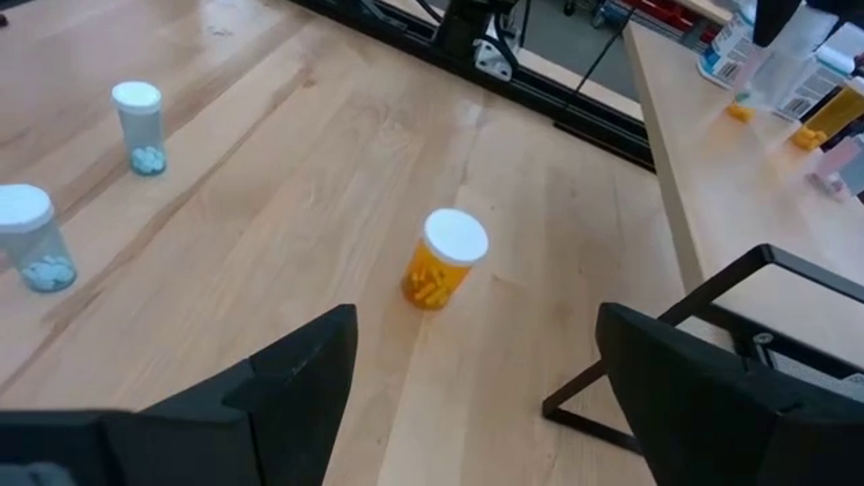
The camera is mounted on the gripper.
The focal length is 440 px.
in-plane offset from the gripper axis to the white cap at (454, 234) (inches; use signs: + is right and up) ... (0.1, -1.5)
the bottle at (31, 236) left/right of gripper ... left
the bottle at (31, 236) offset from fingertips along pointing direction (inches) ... 4.0
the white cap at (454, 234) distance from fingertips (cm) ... 17.9
